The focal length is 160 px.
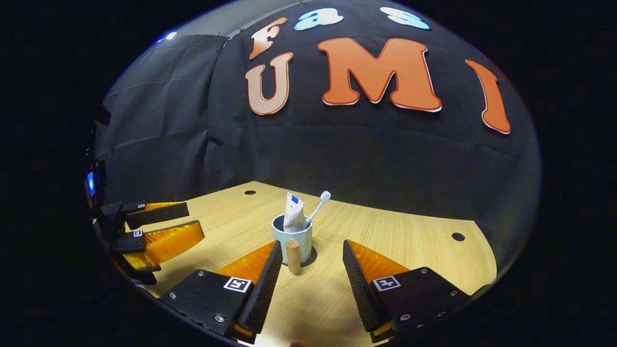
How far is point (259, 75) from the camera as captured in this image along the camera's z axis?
20.22 inches

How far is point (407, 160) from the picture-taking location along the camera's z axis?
1.266 feet

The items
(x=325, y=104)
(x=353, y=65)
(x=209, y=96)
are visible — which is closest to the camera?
(x=353, y=65)

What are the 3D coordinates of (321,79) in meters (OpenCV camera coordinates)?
(0.040, -0.360, 0.406)

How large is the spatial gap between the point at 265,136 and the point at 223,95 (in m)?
0.378

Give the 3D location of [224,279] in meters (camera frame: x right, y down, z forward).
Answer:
(-0.054, 0.073, 0.065)

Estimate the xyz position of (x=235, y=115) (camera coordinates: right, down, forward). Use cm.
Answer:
(-36.4, -34.6, 64.6)

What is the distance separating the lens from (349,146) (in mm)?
471

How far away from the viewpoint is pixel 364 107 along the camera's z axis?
1.270 ft

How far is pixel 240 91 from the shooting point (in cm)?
58.3

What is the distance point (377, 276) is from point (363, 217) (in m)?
0.427

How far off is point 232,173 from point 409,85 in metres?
0.833

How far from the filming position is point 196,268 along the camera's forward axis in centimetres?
20.8

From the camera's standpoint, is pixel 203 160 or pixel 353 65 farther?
pixel 203 160

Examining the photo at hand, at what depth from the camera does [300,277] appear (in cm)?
23.5

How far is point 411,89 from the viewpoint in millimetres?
280

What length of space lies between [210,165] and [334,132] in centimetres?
64.4

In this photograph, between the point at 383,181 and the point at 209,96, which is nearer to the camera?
the point at 383,181

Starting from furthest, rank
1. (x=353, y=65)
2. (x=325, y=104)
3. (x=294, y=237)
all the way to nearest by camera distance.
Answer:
1. (x=325, y=104)
2. (x=353, y=65)
3. (x=294, y=237)

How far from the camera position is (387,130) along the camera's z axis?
1.249ft

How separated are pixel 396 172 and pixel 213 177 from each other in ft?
2.705

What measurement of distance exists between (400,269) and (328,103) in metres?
0.492
